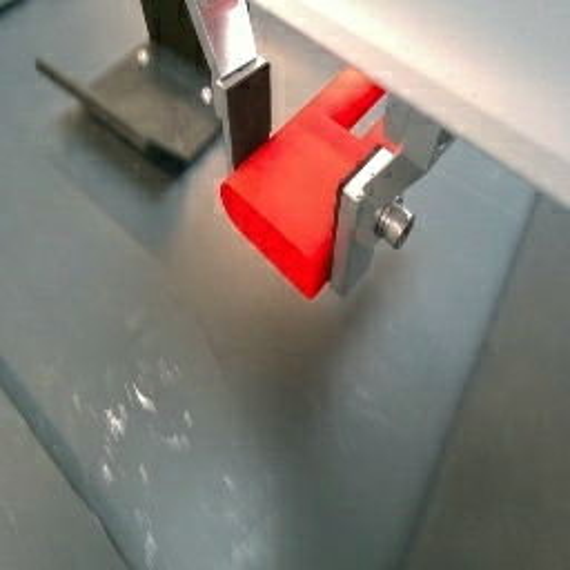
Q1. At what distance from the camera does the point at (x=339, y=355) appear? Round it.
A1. Depth: 19 centimeters.

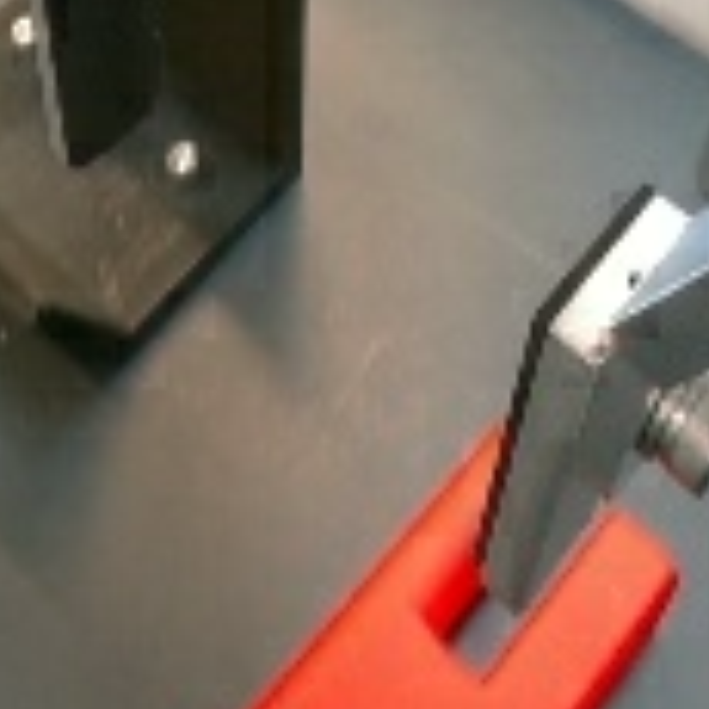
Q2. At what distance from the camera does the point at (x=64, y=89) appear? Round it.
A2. Depth: 16 centimeters.

